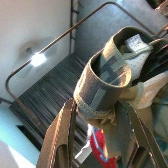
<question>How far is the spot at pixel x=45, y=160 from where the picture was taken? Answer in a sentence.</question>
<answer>The depth of the spot at pixel x=45, y=160 is 6.5 centimeters.</answer>
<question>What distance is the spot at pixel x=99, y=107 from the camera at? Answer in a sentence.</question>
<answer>From the lens, the spot at pixel x=99, y=107 is about 9.0 centimeters away.</answer>
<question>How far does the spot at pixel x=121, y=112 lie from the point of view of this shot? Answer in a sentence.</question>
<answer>The spot at pixel x=121, y=112 has a depth from the camera of 9.2 centimeters.</answer>
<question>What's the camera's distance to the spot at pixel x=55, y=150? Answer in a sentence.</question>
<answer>The photo places the spot at pixel x=55, y=150 at a depth of 6.6 centimeters.</answer>
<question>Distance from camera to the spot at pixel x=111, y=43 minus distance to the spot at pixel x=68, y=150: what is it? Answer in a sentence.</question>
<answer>Behind the spot at pixel x=68, y=150, at a greater camera distance, sits the spot at pixel x=111, y=43, by 3.0 centimeters.</answer>
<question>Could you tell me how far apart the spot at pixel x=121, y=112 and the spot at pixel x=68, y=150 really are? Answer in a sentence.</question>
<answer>The segment joining the spot at pixel x=121, y=112 and the spot at pixel x=68, y=150 has a length of 4.3 centimeters.</answer>
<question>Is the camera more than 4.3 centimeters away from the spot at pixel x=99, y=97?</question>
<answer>Yes.</answer>
